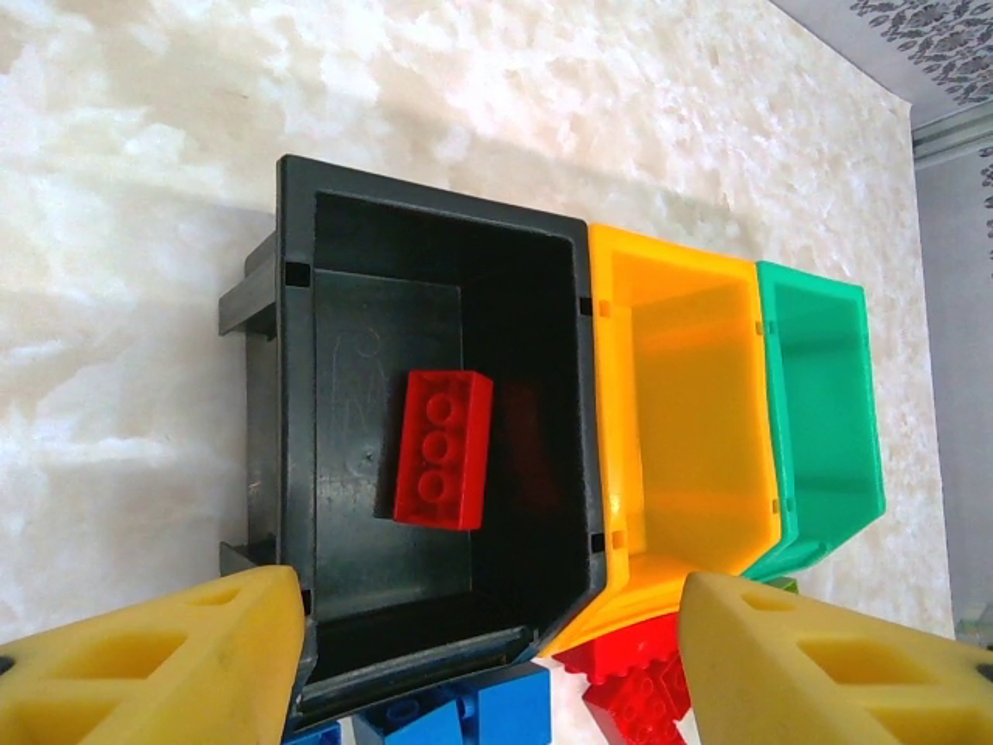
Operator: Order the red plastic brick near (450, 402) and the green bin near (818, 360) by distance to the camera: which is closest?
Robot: the red plastic brick
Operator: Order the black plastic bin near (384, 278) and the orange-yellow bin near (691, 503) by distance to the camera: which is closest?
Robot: the black plastic bin
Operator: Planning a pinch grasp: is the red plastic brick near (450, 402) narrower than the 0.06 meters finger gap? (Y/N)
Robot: Y
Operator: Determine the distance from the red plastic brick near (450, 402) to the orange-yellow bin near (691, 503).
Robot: 0.157 meters
